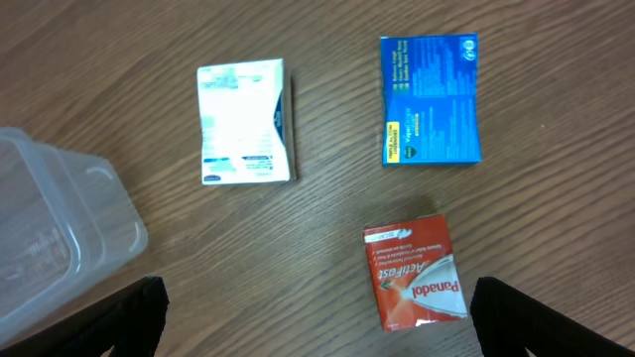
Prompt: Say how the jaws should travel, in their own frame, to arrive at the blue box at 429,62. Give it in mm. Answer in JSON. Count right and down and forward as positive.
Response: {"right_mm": 97, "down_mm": -46, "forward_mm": 221}

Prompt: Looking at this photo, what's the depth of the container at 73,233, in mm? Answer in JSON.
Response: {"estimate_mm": 231}

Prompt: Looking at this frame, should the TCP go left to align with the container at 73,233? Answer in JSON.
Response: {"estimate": true}

